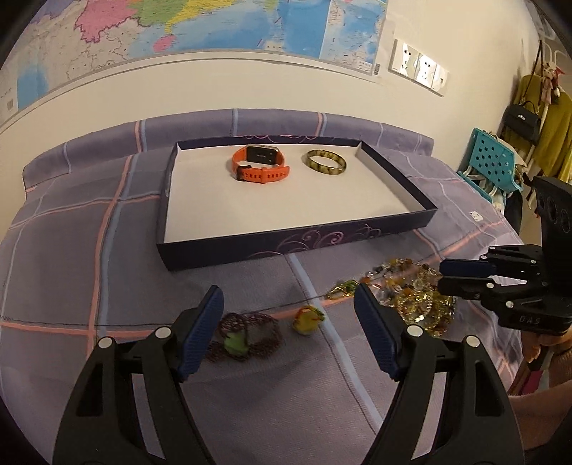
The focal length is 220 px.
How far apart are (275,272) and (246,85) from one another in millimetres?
324

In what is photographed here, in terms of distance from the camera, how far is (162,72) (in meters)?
0.24

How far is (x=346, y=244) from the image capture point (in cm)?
20.3

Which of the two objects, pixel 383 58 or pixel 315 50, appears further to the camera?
pixel 383 58

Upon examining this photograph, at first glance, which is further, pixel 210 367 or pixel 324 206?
pixel 324 206

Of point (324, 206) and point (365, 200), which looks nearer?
point (324, 206)

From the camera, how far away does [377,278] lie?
17.8 cm

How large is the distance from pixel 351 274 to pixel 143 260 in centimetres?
17.4

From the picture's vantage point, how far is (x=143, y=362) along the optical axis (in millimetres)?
52

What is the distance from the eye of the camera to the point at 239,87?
1.028 ft

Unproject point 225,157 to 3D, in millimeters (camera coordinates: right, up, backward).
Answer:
(-85, 100, -279)

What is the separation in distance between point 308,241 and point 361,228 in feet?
0.17

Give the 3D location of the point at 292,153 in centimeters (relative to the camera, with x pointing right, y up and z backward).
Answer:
(0.7, 11.3, -30.9)

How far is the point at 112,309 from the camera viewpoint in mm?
115

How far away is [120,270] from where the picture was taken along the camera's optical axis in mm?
139

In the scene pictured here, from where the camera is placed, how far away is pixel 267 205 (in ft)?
0.73

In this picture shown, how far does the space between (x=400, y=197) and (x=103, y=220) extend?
0.37m

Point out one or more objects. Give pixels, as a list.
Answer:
- turquoise chair (491, 157)
- checked purple cloth (89, 222)
